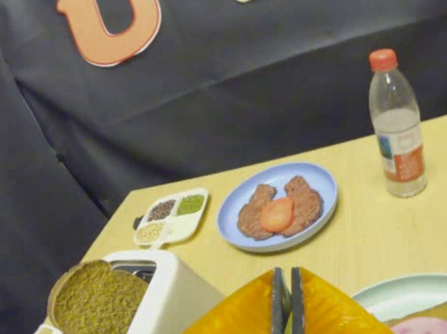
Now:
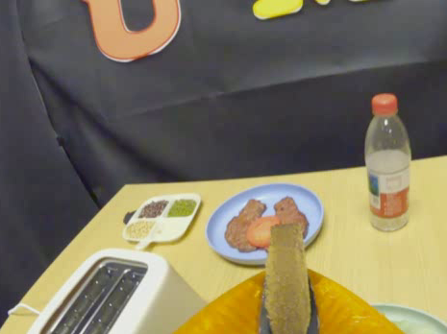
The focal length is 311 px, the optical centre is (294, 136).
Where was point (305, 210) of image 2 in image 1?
[317, 187]
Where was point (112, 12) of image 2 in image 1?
[91, 19]
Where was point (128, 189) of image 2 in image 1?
[134, 195]
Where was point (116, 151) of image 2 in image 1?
[117, 158]
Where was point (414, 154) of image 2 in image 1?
[422, 112]
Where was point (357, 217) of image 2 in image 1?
[372, 186]
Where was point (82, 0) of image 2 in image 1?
[58, 12]
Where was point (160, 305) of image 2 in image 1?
[173, 303]
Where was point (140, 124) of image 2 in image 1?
[137, 125]
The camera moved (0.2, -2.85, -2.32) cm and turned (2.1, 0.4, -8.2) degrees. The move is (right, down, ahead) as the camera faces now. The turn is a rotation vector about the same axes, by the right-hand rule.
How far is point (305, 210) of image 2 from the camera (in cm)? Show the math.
Same point in image 1: (317, 187)
Lens distortion: too large to triangulate
Depth ~ 53.2 cm
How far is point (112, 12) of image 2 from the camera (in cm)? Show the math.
Same point in image 1: (91, 19)
Lens distortion: too large to triangulate
Depth ~ 69.0 cm
